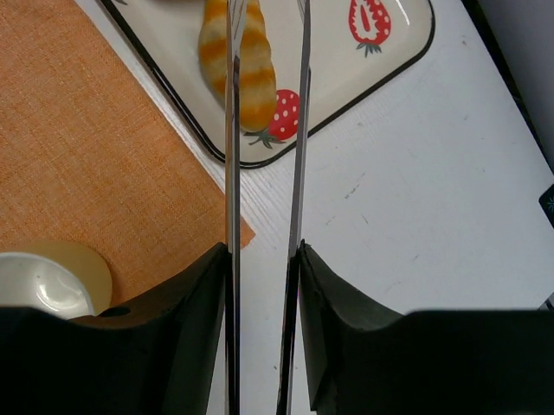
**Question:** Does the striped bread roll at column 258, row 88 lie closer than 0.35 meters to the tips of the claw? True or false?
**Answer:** True

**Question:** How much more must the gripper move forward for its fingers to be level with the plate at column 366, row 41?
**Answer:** Approximately 10.3 inches

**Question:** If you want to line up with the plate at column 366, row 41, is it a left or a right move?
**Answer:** Right

